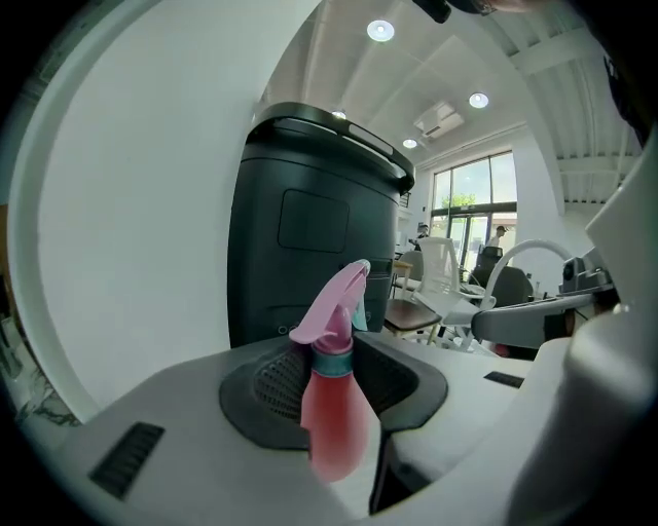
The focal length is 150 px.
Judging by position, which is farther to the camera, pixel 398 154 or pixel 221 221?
pixel 398 154

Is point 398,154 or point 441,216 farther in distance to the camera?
point 441,216

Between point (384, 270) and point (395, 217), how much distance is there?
0.592 feet

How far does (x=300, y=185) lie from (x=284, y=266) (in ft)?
0.57

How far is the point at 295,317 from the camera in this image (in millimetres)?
349

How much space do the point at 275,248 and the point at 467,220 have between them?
20.194 feet

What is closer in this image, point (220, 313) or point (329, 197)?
point (220, 313)

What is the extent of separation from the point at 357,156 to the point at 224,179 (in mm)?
304

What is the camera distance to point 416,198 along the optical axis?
5664 millimetres

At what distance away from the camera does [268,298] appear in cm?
31.9

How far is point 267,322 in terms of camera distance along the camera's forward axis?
32.6cm

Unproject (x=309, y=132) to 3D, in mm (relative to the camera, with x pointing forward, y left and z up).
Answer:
(262, 40, 266)

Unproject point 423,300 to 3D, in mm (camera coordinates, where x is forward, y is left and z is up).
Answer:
(1060, -711, -296)

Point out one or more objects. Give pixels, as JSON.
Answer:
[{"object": "spray bottle", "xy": [334, 412]}]

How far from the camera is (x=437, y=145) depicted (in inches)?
158.39

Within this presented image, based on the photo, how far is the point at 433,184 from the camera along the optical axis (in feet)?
16.53

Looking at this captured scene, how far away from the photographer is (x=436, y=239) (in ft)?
3.05

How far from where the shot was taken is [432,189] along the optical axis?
5092mm
